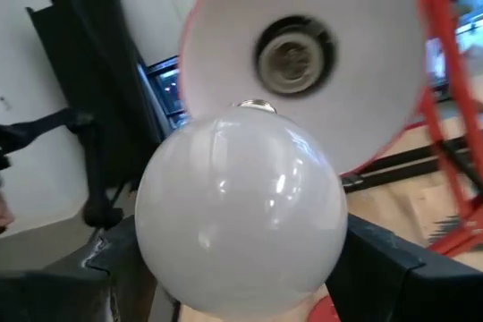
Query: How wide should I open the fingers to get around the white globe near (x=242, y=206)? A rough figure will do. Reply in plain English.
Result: The white globe near (x=242, y=206) is roughly 5 cm across.
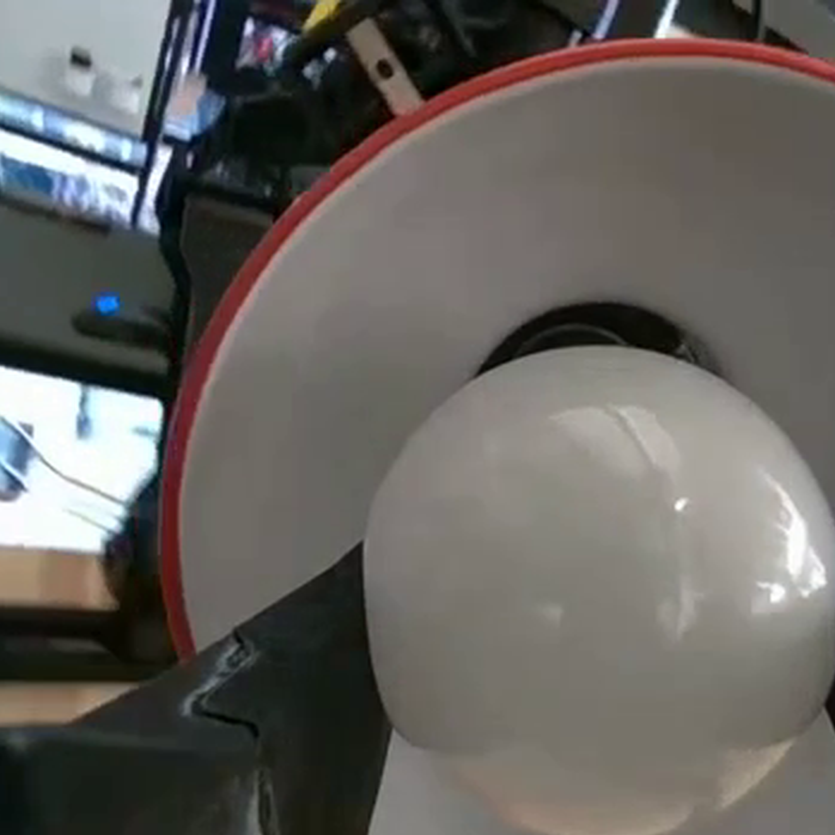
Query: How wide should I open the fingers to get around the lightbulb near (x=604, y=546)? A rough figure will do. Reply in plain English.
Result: The lightbulb near (x=604, y=546) is roughly 5 cm across.
